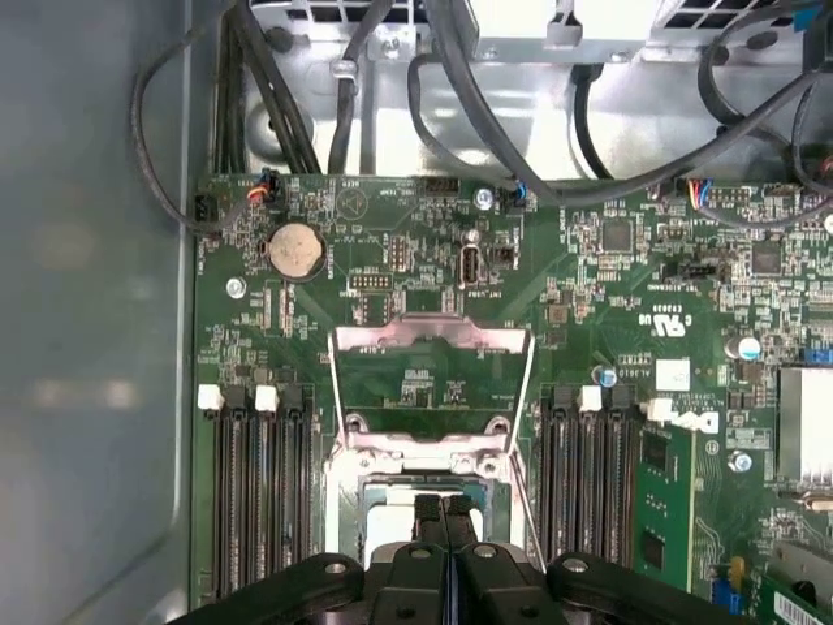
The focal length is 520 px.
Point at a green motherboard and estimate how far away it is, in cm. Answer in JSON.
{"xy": [660, 322], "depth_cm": 19.7}
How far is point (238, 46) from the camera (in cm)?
21.0
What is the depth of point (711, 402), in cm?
19.7
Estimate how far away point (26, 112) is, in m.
0.112
